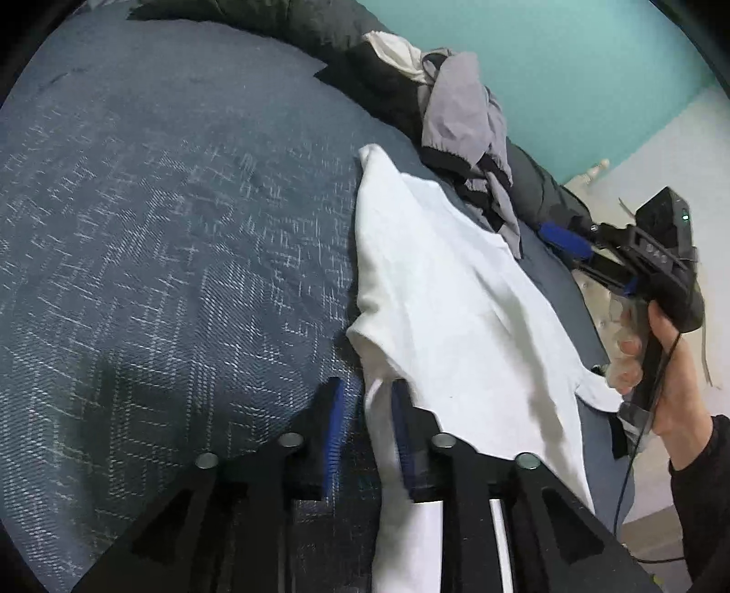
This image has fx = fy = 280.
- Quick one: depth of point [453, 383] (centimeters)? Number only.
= 17.5
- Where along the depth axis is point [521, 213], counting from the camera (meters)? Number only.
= 0.809
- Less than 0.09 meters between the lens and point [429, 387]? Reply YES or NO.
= NO
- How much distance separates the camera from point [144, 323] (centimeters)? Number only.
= 7.9
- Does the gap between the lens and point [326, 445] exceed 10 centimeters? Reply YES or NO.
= NO
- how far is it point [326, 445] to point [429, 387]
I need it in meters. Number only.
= 0.094
